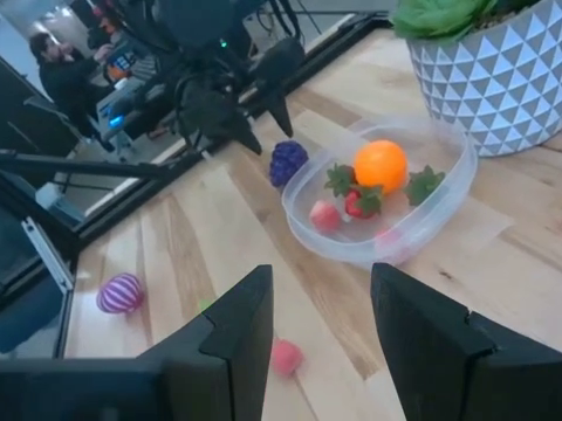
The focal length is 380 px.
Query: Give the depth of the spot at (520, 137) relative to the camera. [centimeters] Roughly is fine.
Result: About 34 centimeters from the camera.
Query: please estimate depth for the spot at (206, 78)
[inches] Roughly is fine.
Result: About 16 inches from the camera.
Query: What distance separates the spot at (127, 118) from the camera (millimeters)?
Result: Roughly 1033 millimeters from the viewpoint.
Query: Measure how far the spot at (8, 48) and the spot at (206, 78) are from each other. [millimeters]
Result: That's roughly 4488 millimeters.
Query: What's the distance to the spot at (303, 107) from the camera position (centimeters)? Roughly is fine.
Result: I'd estimate 67 centimeters.
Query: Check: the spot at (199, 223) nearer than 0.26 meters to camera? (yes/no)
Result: No
